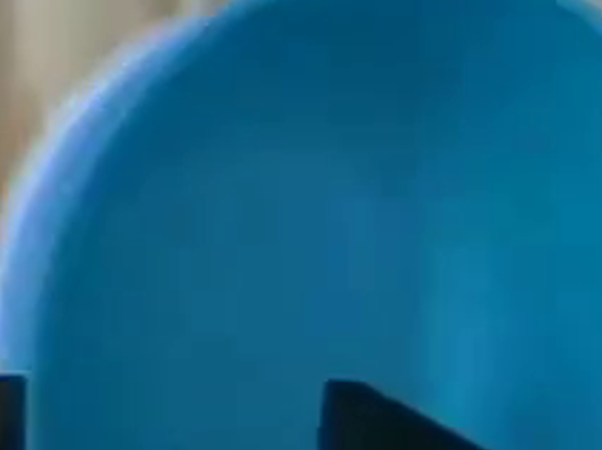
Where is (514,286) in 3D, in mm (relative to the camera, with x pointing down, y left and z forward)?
(14, -48, 228)

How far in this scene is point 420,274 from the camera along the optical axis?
233mm

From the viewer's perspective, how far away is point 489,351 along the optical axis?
0.760ft

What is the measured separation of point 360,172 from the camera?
0.219 metres

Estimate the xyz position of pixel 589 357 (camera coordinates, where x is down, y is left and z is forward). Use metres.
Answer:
(0.030, -0.062, 0.219)

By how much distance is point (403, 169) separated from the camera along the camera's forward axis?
22.1 centimetres

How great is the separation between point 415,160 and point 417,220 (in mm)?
17

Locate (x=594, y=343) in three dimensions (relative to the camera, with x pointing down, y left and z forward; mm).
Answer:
(26, -63, 218)

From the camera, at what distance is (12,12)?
9.50 inches

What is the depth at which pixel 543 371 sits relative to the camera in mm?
224

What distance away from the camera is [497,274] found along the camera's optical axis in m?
0.230

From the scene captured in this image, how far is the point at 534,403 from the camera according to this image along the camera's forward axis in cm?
22.5

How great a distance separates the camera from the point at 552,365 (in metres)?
0.223
